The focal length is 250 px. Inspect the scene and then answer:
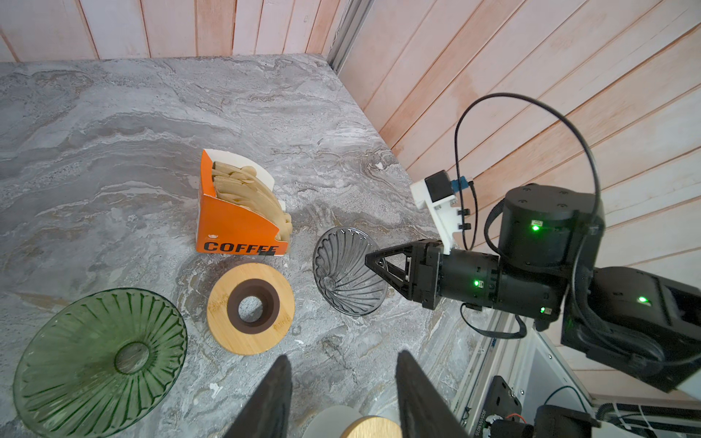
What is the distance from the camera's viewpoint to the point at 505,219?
9.26 inches

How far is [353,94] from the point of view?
0.684m

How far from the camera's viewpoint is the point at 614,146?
16.05 inches

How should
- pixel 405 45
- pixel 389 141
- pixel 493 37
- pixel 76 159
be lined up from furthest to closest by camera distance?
pixel 389 141
pixel 405 45
pixel 493 37
pixel 76 159

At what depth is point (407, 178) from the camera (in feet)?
1.935

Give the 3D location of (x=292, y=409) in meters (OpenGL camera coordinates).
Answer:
(-0.061, -0.205, -0.293)

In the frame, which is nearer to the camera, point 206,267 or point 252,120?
point 206,267

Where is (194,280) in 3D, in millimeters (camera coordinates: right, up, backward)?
(-180, -62, -298)

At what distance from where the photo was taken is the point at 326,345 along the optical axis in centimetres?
34.1

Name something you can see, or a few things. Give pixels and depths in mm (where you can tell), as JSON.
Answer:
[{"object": "orange cardboard box", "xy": [234, 227], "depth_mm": 273}, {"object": "clear ribbed glass dripper", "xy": [349, 273]}, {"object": "green dripper", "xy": [102, 360], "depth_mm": 220}]

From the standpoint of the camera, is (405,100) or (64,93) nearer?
(64,93)

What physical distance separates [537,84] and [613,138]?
14.6 cm

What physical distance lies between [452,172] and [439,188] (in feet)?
1.138

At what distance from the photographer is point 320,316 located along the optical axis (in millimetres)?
353

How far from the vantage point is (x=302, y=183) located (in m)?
0.433

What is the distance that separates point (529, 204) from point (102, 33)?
0.551 metres

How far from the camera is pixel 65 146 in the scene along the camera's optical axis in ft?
0.946

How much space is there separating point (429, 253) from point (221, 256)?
25.9cm
